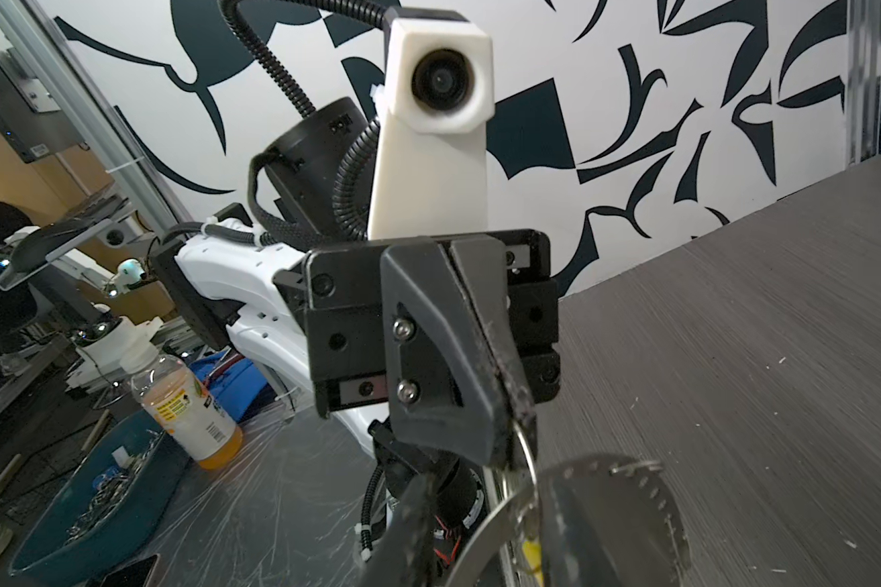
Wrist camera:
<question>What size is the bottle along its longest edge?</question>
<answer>16.9 centimeters.</answer>
